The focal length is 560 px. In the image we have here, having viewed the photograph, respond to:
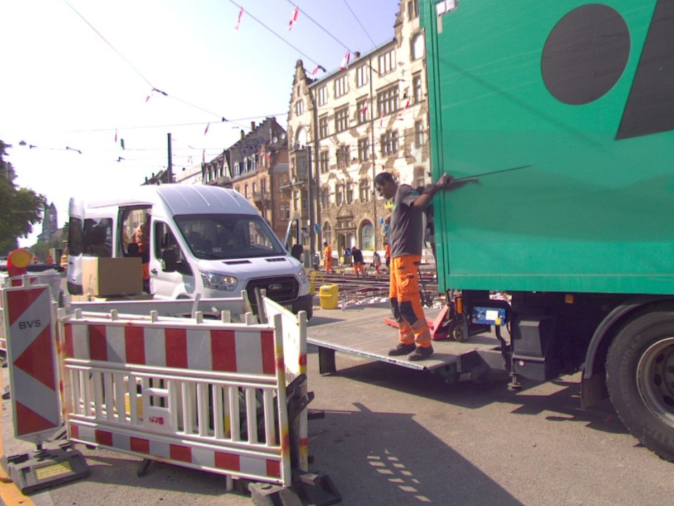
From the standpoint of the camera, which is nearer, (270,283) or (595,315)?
(595,315)

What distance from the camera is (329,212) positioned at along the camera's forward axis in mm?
58043

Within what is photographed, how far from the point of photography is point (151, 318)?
558cm

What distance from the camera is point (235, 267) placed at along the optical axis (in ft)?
29.4

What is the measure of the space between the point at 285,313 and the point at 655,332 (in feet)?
19.8

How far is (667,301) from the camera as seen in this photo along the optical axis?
129 inches

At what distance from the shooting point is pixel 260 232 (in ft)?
33.7

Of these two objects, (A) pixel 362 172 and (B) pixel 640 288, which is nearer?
(B) pixel 640 288

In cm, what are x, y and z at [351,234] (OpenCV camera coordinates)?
(150, -180, 5427)

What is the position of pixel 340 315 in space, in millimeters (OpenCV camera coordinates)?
(110, 1377, 12672)

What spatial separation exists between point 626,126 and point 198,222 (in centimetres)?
741

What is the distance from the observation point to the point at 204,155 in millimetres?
21588

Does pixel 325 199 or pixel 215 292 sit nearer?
pixel 215 292

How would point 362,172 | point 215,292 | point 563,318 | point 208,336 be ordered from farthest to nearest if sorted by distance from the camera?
point 362,172 → point 215,292 → point 208,336 → point 563,318

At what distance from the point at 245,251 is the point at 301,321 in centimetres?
276

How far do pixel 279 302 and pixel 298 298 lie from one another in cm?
32

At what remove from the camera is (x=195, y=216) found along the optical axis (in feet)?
31.7

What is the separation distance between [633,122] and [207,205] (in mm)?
7834

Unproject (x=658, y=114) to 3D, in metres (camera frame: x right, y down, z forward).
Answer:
(2.02, -0.85, 3.32)

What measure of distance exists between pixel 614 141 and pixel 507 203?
925 mm

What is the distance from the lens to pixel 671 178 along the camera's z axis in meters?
3.24

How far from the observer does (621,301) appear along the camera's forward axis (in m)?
3.52

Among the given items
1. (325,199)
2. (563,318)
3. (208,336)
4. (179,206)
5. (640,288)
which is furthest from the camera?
(325,199)
